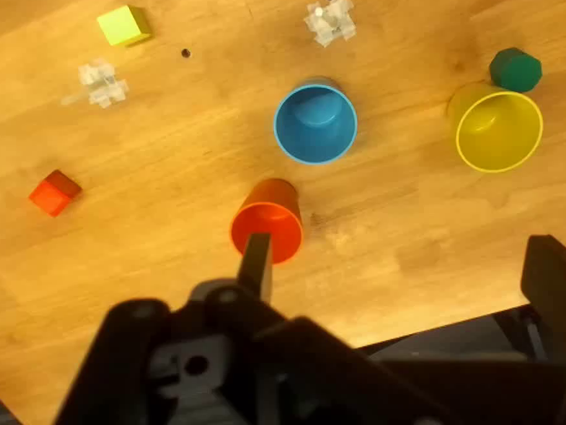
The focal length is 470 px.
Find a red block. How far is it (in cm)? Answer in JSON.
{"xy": [54, 193], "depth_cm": 54.3}
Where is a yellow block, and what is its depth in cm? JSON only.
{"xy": [123, 26], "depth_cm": 45.9}
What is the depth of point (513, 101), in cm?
46.7
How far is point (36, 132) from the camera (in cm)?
54.2
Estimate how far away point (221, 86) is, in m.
0.511
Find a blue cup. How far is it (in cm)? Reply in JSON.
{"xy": [315, 124], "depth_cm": 52.0}
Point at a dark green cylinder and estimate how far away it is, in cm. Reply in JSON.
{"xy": [515, 71], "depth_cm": 45.2}
